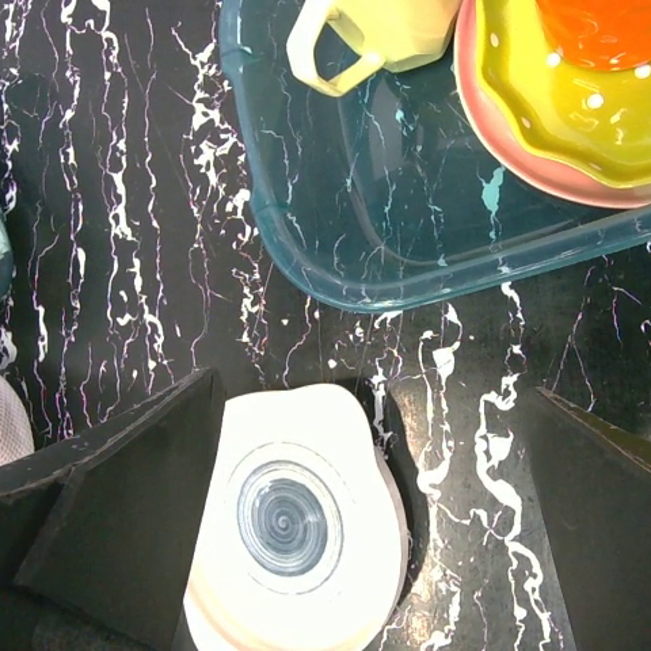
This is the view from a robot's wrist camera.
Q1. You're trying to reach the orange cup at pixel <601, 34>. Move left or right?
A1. Right

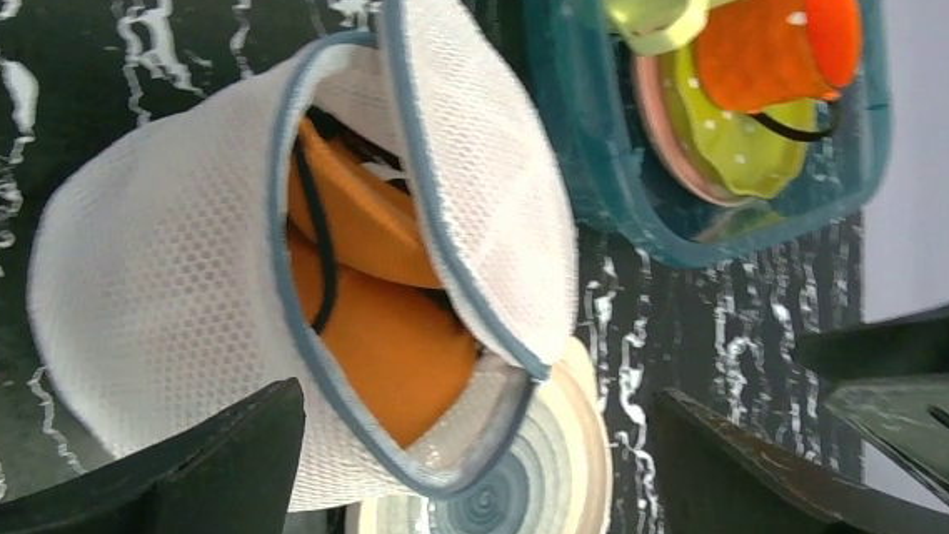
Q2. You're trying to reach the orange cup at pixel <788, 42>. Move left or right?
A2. Right

